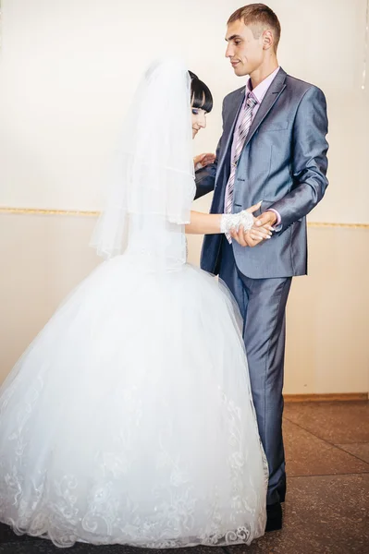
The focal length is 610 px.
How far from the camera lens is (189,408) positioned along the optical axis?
1802mm

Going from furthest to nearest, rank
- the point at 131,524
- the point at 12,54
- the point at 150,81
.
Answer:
1. the point at 12,54
2. the point at 150,81
3. the point at 131,524

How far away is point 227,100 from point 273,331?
1.01 meters

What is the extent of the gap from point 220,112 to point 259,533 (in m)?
2.55

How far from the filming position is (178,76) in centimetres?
202

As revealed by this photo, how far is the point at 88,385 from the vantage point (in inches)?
71.5

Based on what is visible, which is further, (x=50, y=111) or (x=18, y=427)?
(x=50, y=111)

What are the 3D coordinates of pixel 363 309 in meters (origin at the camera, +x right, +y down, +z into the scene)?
(1.19, 0.22, 4.08)

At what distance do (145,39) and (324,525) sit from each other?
9.11ft

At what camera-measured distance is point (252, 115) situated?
2.30m

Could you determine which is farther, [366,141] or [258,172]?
[366,141]

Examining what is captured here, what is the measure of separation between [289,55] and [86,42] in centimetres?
124

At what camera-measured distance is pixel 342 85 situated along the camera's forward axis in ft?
12.9

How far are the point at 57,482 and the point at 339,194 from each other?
9.41ft

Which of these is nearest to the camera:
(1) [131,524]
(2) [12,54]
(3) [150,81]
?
(1) [131,524]

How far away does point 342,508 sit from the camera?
2.24 meters

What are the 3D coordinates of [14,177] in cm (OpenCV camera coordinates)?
(-96, -56, 348)

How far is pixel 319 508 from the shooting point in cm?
224

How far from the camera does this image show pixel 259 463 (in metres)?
1.90

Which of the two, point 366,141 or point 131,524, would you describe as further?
point 366,141

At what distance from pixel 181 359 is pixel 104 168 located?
6.48 feet

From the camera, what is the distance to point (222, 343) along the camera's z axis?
6.42 ft

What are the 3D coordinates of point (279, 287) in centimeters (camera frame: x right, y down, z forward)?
(34, 4, 219)
